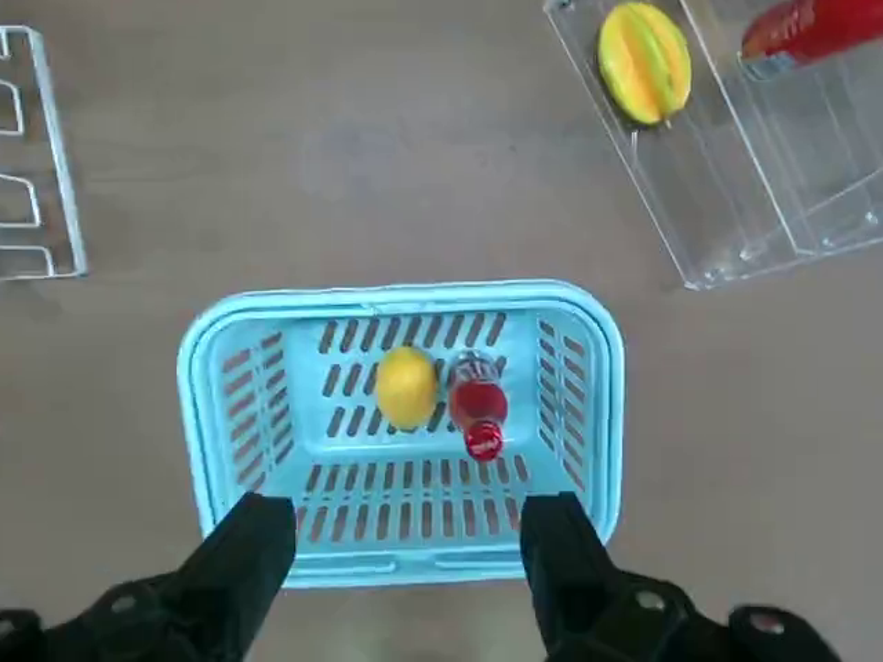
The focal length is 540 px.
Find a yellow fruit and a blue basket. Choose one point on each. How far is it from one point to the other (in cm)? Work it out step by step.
Yellow fruit: at (406, 373), depth ≈ 51.2 cm
Blue basket: at (278, 366), depth ≈ 52.5 cm
Difference across the image ≈ 12.7 cm
Depth difference = 52.5 − 51.2 = 1.3 cm
Distance = √(difference across the image² + depth difference²) = √(12.7² + 1.3²) = 12.8 cm
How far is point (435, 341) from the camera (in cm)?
56.1
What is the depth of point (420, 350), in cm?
53.4
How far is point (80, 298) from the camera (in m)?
0.547
